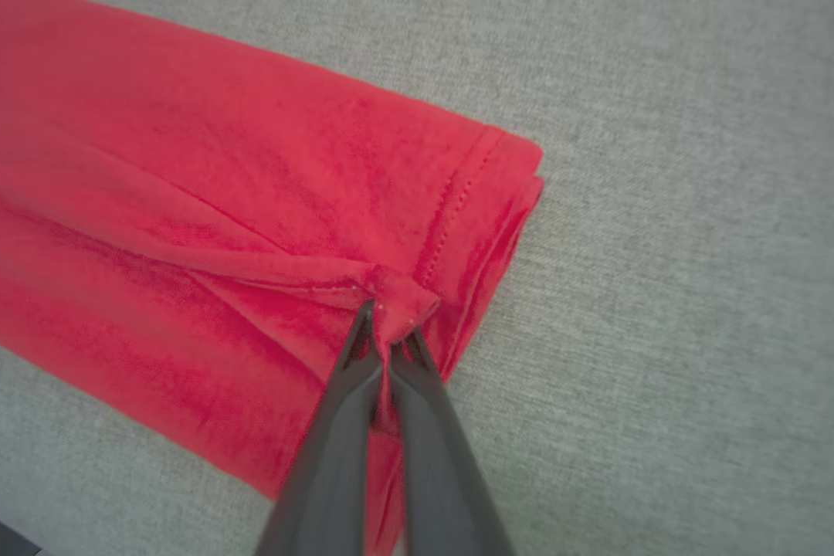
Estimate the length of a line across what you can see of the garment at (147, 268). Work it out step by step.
True size ≈ 13.2 cm
Endpoints: (102, 399), (228, 40)
Size in pixels = √((228 - 102)² + (399 - 40)²) = 380 px
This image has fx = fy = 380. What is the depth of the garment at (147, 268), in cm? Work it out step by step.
Depth = focal length · true size / size in pixels = 380 · 13.2 / 380 = 13.2 cm
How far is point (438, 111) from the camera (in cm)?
10.9
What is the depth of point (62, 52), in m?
0.14
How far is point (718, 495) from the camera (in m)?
0.10
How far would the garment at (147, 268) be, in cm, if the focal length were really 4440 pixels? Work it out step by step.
Depth = focal length · true size / size in pixels = 4440 · 13.2 / 380 = 154.2 cm
